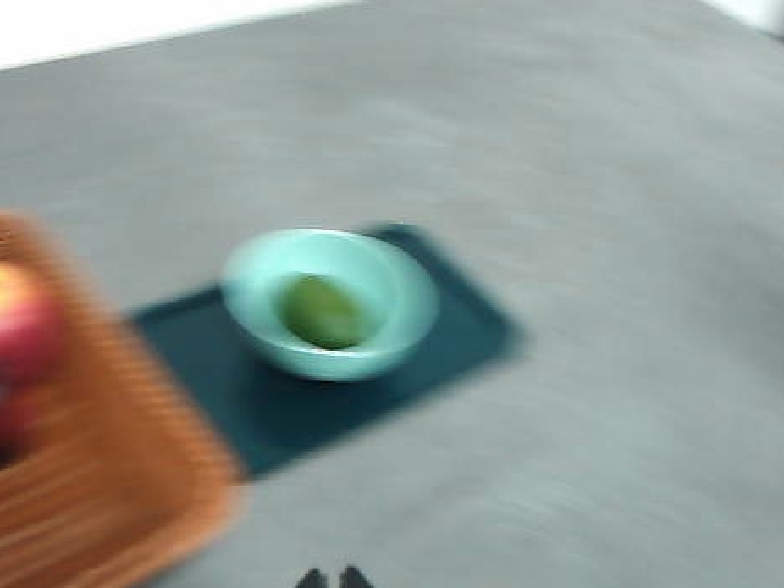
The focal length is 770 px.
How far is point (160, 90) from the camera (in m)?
0.741
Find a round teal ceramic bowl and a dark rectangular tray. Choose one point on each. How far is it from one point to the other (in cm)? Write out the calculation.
Round teal ceramic bowl: pixel (386, 285), depth ≈ 52.3 cm
Dark rectangular tray: pixel (275, 417), depth ≈ 50.4 cm
Offset in the image plane ≈ 11.7 cm
Depth offset = 52.3 − 50.4 = 1.9 cm
Straight-line distance = √(offset in the image plane² + depth offset²) = √(11.7² + 1.9²) = 11.9 cm
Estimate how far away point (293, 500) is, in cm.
46.9
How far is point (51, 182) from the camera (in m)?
0.638
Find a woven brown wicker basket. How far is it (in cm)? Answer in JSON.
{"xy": [121, 488], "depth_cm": 45.0}
